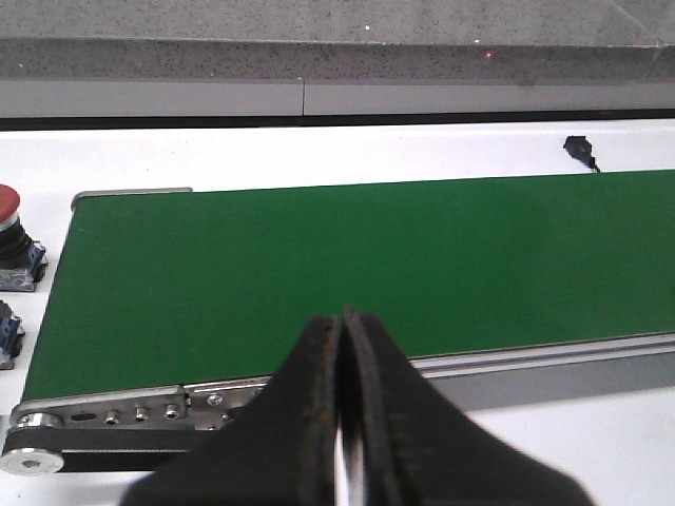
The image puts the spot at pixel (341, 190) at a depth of 15 inches.
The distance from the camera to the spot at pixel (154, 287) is 12 inches.
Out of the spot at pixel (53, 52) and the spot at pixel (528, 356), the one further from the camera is the spot at pixel (53, 52).
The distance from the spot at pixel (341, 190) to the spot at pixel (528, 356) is 7 inches.
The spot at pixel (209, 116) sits 21 inches from the camera.
